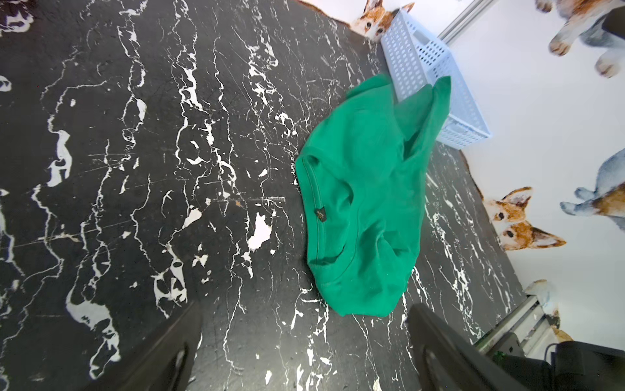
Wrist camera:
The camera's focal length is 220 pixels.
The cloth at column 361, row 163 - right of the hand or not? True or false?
True.
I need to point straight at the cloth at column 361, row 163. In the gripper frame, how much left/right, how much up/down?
Right 8.6 cm; down 3.0 cm.
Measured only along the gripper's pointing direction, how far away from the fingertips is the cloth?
Approximately 25.9 cm.
